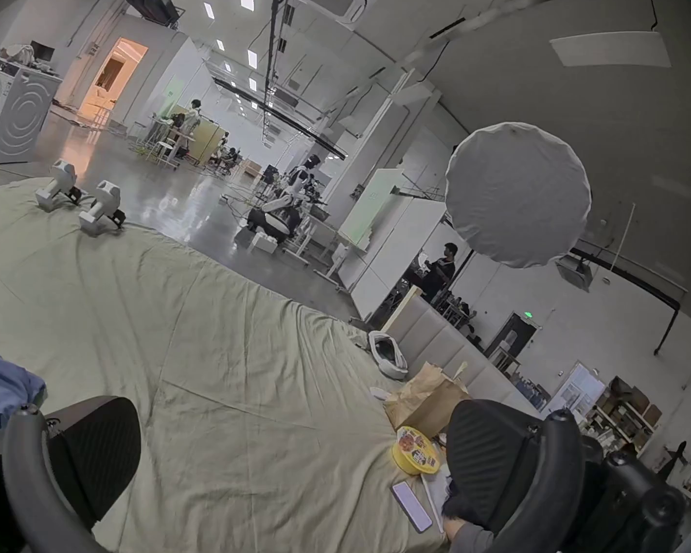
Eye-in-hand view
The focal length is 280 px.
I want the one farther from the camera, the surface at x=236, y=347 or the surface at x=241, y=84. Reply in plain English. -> Given the surface at x=236, y=347 and the surface at x=241, y=84, the farther one from the lens is the surface at x=241, y=84.
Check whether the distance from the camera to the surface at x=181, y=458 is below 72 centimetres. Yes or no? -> Yes.
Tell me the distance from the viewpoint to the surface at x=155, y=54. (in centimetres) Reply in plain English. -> The distance between the lens and the surface at x=155, y=54 is 402.8 centimetres.
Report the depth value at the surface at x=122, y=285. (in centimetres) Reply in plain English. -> The distance between the lens and the surface at x=122, y=285 is 59.6 centimetres.
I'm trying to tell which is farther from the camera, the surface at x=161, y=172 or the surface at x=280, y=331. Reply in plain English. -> Measured from the camera, the farther of the surface at x=161, y=172 and the surface at x=280, y=331 is the surface at x=161, y=172.
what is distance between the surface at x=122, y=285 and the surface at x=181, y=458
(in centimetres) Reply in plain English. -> The direct distance between the surface at x=122, y=285 and the surface at x=181, y=458 works out to 51.4 centimetres.
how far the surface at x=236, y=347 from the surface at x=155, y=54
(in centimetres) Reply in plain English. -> The segment joining the surface at x=236, y=347 and the surface at x=155, y=54 has a length of 760.2 centimetres.
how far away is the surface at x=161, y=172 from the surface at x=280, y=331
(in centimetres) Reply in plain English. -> Taking depth into account, the surface at x=280, y=331 and the surface at x=161, y=172 are 464.3 centimetres apart.
